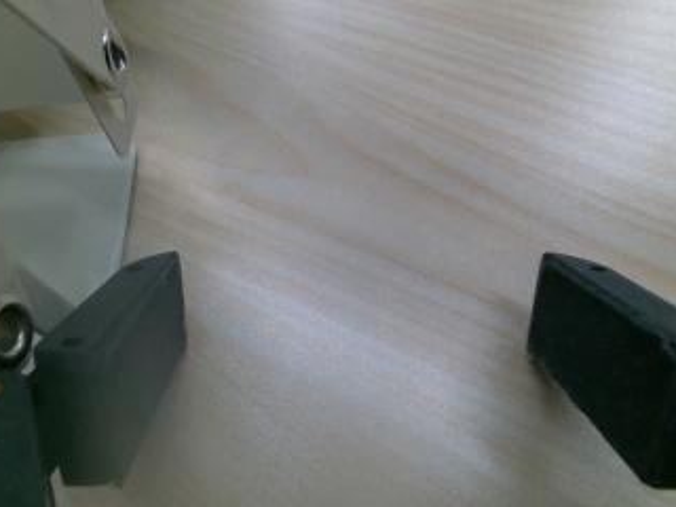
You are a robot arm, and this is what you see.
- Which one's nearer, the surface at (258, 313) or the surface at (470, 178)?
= surface at (258, 313)
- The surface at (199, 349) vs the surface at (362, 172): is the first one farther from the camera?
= no
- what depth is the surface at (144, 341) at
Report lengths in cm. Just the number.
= 6.8
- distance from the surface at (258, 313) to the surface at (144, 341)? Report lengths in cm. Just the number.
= 4.3
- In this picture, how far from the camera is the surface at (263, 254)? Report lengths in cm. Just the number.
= 11.7
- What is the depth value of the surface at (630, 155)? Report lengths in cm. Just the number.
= 13.7
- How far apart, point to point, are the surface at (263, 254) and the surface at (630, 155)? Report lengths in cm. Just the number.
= 11.0
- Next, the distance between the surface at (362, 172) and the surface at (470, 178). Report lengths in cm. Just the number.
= 3.0
